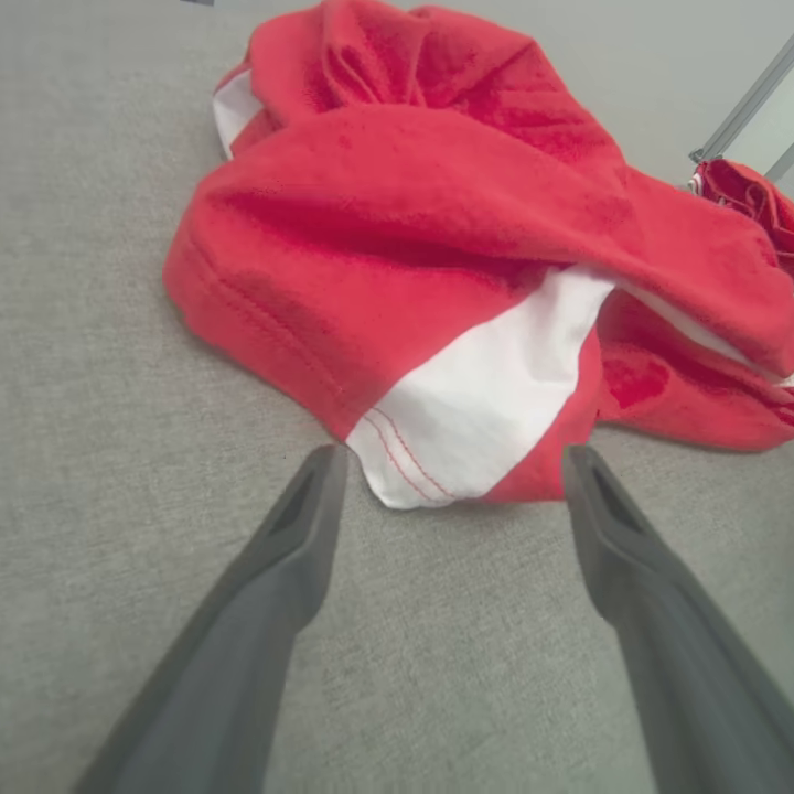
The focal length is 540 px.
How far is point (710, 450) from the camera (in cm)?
24.3
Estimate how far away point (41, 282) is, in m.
0.14
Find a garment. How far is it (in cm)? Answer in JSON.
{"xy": [469, 285], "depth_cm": 17.0}
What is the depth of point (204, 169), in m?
0.20
